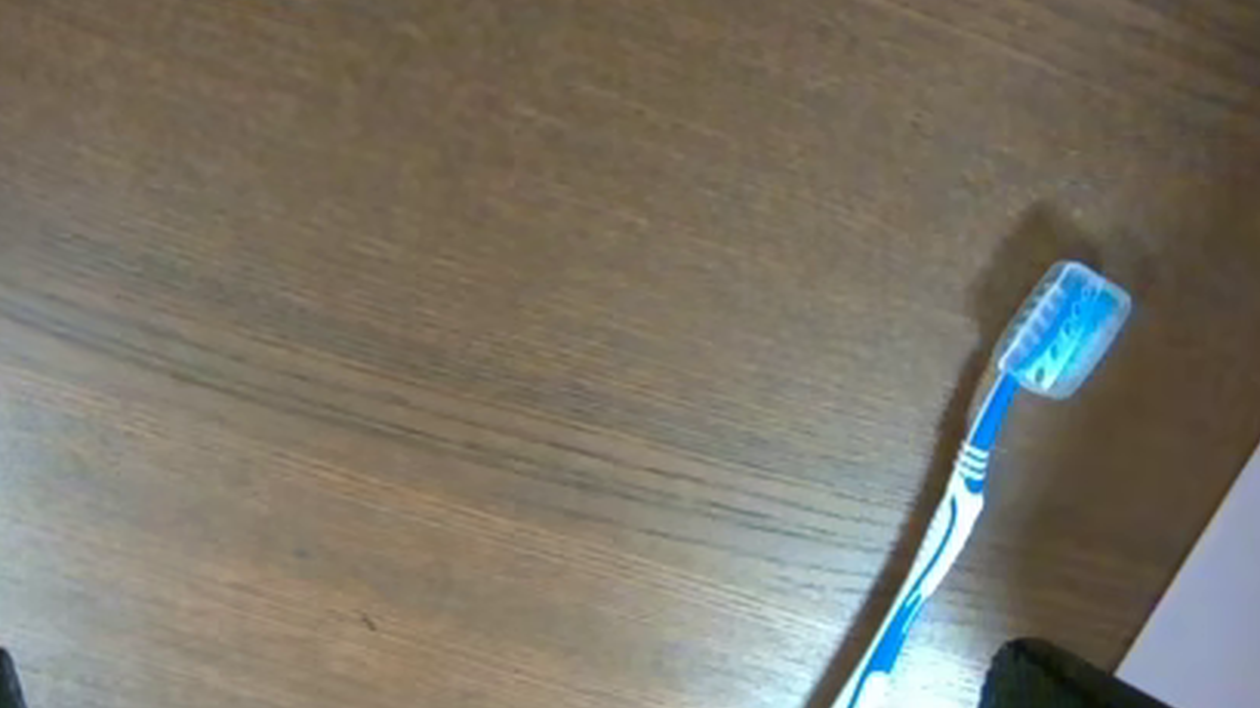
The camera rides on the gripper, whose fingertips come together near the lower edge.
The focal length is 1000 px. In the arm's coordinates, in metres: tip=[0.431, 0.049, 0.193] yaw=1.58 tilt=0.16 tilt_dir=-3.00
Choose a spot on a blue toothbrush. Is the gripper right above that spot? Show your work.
Blue toothbrush: at (1073, 315)
Spot straight below the gripper: (531, 255)
Offset right in the image ≈ 0.152 m
Offset up in the image ≈ -0.011 m
Image right, in the arm's axes = (cos(yaw), sin(yaw)) = (cos(1.58), sin(1.58)) = (-0.009, 1.000)
Image up, in the arm's axes = (-sin(yaw), cos(yaw)) = (-1.000, -0.009)
Move = offset right * image right + offset up * image up = 0.152 * (-0.009, 1.000) + (-0.011) * (-1.000, -0.009) = (0.010, 0.152) m
New position = tip + move = (0.431, 0.049) + (0.010, 0.152) = (0.441, 0.201) m
Distance to move = sqrt(0.010^2 + 0.152^2) = 0.152 m
Lined up (within 0.02 m)? 0.152 >= 0.02, so no
